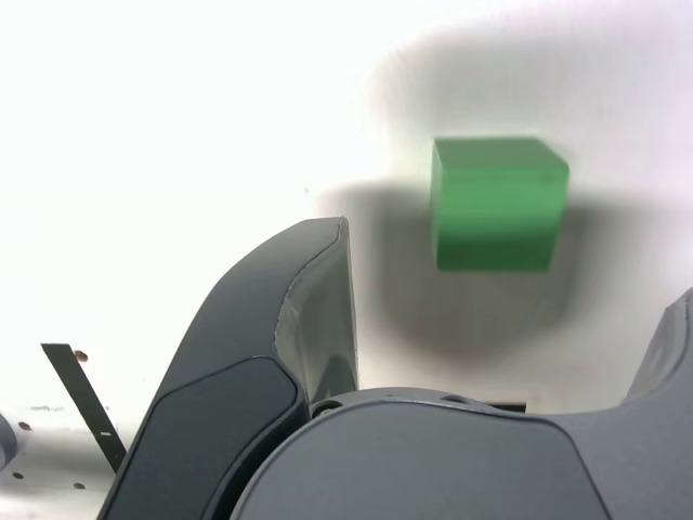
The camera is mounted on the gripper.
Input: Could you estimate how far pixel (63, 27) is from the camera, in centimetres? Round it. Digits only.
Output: 17
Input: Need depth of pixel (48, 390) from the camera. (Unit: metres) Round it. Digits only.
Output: 0.28
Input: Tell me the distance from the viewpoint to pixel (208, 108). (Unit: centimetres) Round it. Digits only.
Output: 18
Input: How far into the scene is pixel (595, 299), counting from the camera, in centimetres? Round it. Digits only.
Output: 20
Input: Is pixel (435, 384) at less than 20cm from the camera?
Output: nope
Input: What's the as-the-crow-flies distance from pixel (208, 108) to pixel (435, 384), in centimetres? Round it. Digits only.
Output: 18
